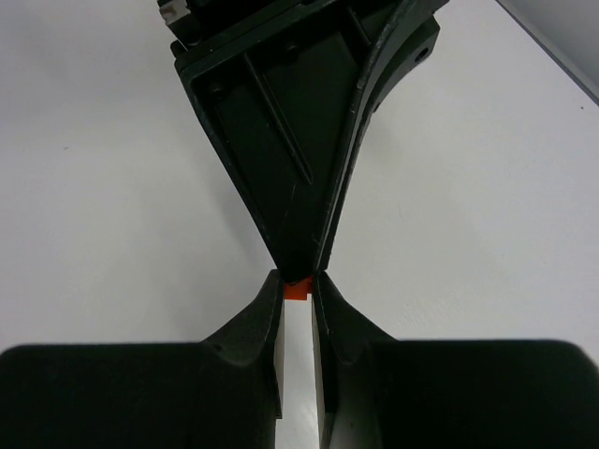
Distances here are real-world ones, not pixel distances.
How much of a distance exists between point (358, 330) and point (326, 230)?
0.162ft

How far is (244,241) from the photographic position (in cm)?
31.6

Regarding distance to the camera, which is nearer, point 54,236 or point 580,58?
point 54,236

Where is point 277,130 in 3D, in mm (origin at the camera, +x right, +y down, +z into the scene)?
(-10, -34, 127)

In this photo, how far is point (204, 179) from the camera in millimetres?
332

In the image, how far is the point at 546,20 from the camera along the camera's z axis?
16.84 inches

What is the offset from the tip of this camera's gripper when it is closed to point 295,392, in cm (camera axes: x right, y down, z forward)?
(-0.6, 10.3, 13.1)

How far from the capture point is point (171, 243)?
312 millimetres

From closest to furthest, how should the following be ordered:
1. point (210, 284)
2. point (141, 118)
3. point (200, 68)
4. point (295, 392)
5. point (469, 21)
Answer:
point (200, 68) < point (295, 392) < point (210, 284) < point (141, 118) < point (469, 21)

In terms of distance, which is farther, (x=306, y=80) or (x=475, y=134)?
(x=475, y=134)

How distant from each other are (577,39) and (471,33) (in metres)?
0.12

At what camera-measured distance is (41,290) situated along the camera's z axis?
11.57 inches

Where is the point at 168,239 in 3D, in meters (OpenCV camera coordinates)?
(-0.118, 0.009, 0.313)

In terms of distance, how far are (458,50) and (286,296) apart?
37.8cm

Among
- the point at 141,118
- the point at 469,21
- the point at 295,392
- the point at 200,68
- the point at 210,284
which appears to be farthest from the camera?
the point at 469,21

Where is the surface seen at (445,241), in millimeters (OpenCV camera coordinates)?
(123, 11, 325)

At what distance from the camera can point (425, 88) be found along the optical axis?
1.237ft

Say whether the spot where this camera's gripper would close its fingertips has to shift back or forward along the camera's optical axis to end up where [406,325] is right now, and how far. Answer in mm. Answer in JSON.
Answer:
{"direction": "forward", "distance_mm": 151}

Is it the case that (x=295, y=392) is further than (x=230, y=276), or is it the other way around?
(x=230, y=276)

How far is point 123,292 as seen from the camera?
297 millimetres

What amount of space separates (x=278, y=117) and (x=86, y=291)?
0.839ft

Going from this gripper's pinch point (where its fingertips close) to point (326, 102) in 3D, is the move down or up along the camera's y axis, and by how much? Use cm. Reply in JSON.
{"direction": "up", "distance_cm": 6.5}

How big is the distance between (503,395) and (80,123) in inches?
15.94

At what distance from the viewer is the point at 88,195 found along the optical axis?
1.055 ft

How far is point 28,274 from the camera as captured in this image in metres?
0.30

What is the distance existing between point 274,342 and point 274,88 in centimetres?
8.6

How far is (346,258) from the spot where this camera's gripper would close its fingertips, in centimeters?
17.1
